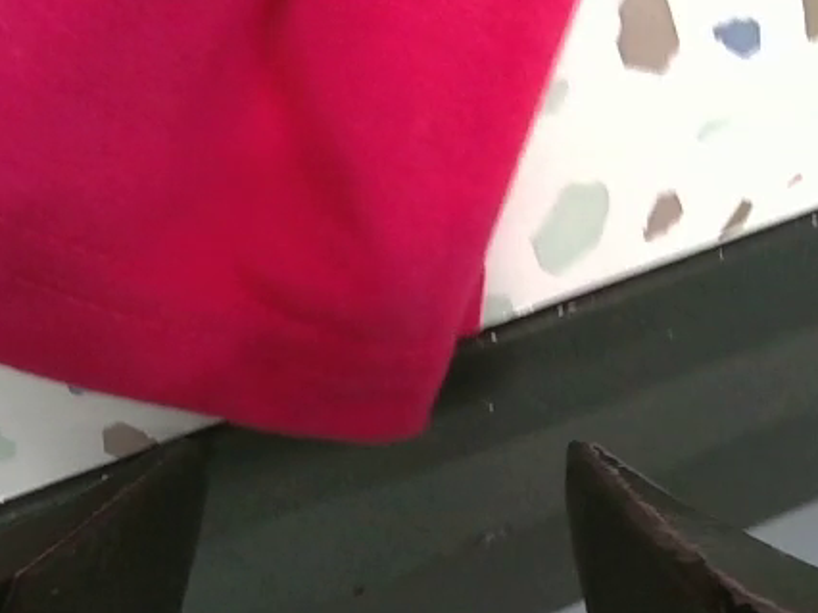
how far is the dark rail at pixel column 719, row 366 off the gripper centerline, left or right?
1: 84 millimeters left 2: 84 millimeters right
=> 2
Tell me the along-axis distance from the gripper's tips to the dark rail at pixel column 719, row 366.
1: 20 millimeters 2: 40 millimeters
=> 2
